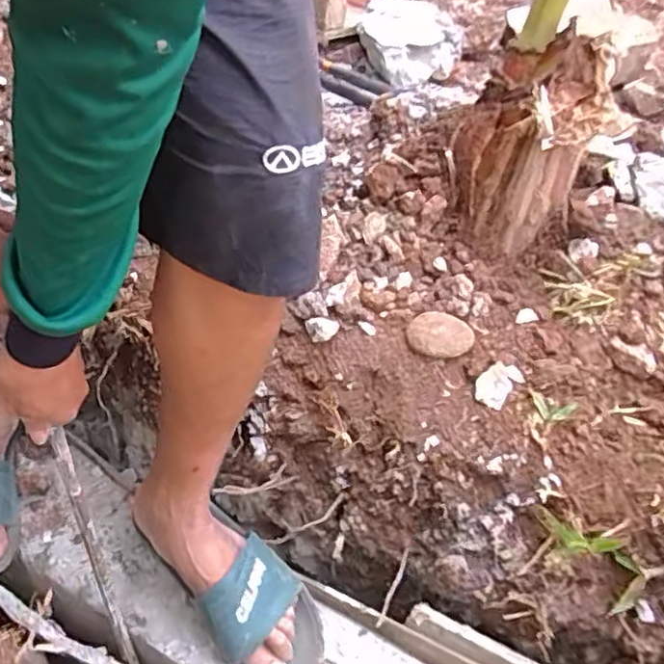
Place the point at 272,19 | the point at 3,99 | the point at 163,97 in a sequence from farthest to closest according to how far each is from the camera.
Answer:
the point at 3,99 > the point at 272,19 > the point at 163,97

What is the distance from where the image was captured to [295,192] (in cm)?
40.7

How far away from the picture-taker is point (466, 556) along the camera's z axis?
68.1cm

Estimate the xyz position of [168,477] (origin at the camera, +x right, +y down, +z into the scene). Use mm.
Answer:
(-161, 140, 624)

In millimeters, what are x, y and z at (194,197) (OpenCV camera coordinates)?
(-92, -89, 422)

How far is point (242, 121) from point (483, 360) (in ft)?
1.290

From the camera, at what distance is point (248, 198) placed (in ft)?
1.331

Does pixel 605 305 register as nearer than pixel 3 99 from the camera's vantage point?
Yes

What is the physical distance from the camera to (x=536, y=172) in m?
0.692

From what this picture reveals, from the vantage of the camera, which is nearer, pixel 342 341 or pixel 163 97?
pixel 163 97

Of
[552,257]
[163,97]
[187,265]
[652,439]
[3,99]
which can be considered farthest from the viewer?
[3,99]

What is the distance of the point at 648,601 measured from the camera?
0.651m

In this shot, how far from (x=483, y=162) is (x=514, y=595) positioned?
1.395 ft

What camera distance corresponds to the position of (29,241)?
1.222 ft

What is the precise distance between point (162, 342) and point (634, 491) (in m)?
0.432

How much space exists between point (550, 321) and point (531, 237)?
0.095m

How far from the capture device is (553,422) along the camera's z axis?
25.57 inches

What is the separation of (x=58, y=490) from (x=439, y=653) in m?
0.470

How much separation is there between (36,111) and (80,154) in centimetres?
3.2

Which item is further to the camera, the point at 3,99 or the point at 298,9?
the point at 3,99

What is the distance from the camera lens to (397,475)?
67.1 cm

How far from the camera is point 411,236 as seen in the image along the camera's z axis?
2.395ft

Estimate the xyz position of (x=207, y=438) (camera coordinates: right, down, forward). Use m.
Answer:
(-0.114, 0.095, 0.583)
